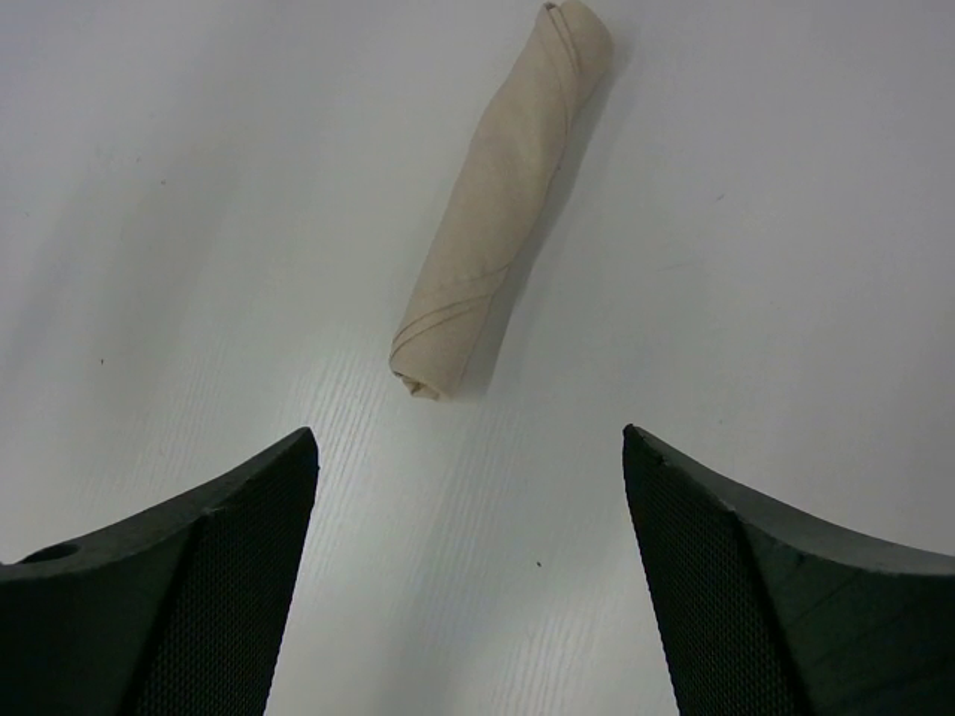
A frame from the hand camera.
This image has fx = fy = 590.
whats the distance gripper tips -> the tan cloth napkin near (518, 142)
It's 9.9 inches.
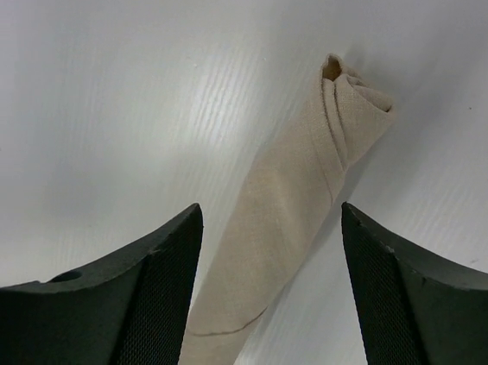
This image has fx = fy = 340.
whats the distance gripper tips -> the tan cloth napkin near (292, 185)
It's 1.9 inches.
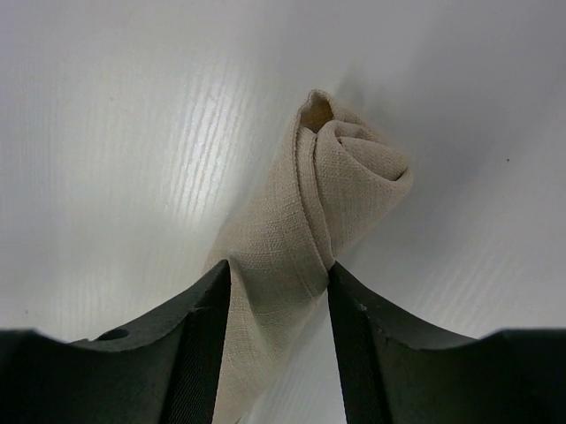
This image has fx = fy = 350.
whats the distance gripper tips -> the tan cloth napkin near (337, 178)
It's 1.9 inches.
